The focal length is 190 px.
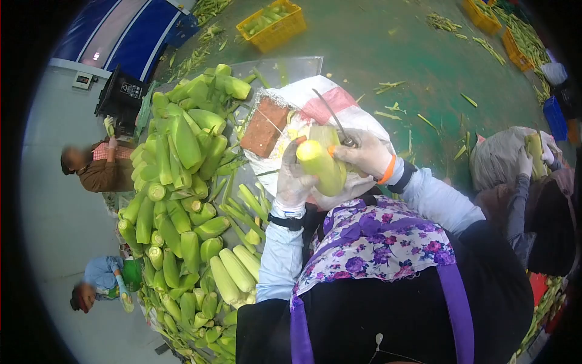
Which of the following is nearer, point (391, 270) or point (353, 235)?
point (391, 270)

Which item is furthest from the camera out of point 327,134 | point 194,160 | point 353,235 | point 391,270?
point 194,160

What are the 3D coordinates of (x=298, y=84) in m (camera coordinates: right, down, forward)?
(-0.030, -0.370, 0.604)

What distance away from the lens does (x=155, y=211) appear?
607mm

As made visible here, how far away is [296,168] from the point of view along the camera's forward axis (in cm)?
37.0

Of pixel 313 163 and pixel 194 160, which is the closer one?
pixel 313 163

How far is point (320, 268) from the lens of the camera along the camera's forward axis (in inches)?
9.10

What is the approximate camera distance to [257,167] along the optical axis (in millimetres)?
617

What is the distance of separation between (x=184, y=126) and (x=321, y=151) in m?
0.50

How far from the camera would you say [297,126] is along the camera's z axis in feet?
1.98

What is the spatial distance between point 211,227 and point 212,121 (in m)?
0.40

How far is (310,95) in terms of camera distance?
598mm

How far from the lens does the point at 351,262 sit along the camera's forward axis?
226 millimetres

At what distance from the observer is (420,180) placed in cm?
30.2

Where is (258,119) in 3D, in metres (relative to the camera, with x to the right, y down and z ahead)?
(-0.166, -0.232, 0.599)

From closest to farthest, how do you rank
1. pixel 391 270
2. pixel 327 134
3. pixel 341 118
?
pixel 391 270, pixel 327 134, pixel 341 118

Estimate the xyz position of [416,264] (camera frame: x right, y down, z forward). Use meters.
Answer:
(0.130, 0.091, 0.179)

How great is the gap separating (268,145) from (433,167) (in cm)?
133.1

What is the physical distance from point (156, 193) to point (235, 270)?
416mm

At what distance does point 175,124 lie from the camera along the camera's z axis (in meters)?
0.49

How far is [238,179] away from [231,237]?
9.19 inches

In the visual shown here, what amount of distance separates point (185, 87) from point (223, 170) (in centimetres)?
44.4
